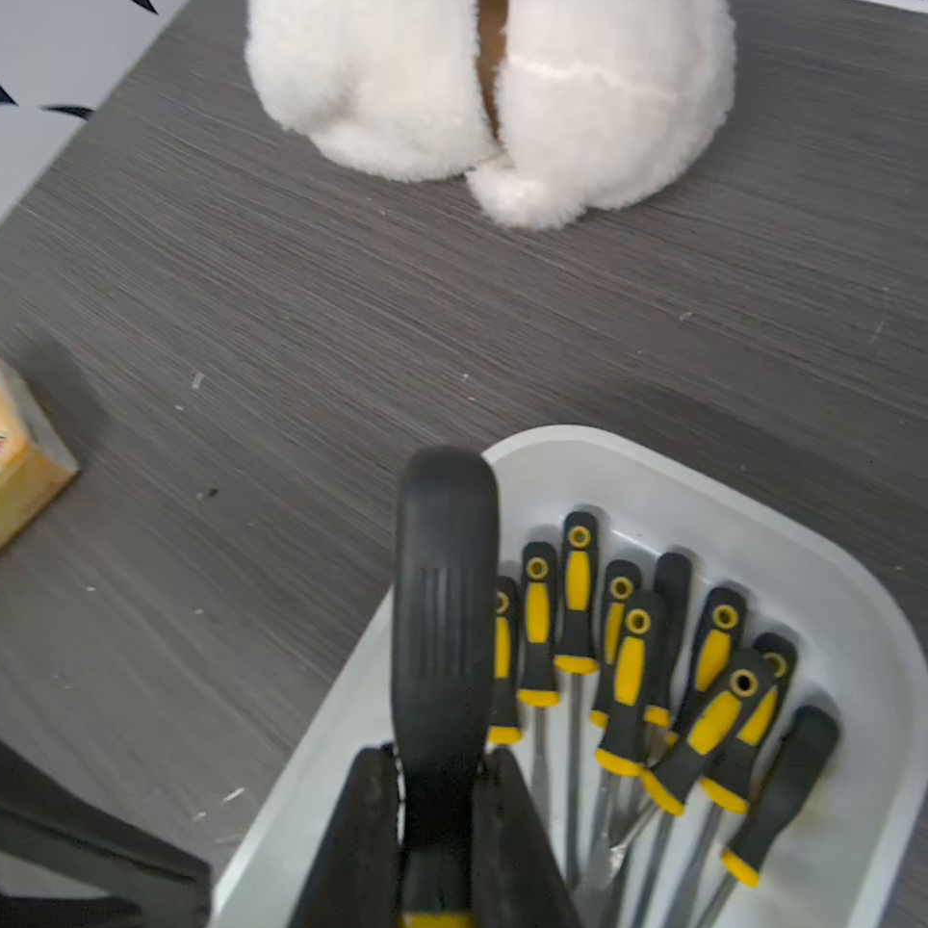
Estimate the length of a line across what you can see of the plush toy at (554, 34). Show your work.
Actual span: about 21.9 cm
Opposite edges: (249, 17), (734, 44)
Span in pixels = sqrt((734 - 249)^2 + (44 - 17)^2) = 486 px
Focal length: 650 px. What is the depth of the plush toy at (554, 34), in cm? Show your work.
Distance = focal length * actual span / span in pixels = 650 * 21.9 / 486 = 29.3 cm
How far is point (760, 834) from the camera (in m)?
0.224
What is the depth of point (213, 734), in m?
0.306
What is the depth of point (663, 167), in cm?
30.1
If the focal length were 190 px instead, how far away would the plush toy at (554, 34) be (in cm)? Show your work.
Distance = focal length * actual span / span in pixels = 190 * 21.9 / 486 = 8.6 cm
